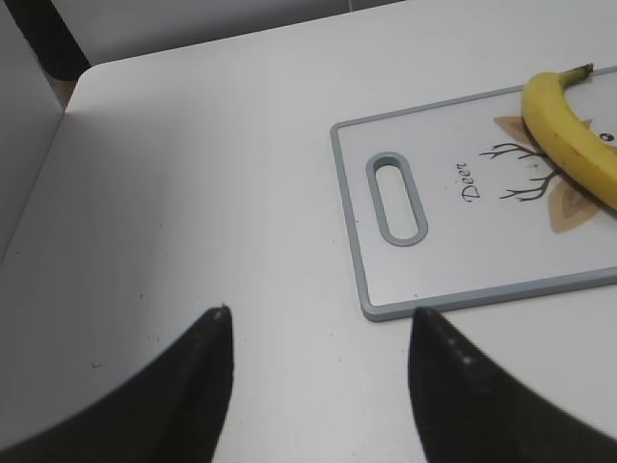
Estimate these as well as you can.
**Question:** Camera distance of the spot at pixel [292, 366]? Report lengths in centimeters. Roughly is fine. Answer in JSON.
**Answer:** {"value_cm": 35}

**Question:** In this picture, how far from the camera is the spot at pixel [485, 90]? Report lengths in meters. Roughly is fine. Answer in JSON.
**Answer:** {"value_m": 0.49}

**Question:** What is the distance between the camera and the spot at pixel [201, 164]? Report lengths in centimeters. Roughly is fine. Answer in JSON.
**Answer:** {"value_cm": 51}

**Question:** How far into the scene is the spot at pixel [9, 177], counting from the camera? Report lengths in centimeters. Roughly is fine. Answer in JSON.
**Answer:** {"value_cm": 50}

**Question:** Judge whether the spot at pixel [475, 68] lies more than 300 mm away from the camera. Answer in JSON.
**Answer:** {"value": true}

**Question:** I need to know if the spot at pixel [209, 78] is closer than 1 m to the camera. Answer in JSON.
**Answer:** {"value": true}

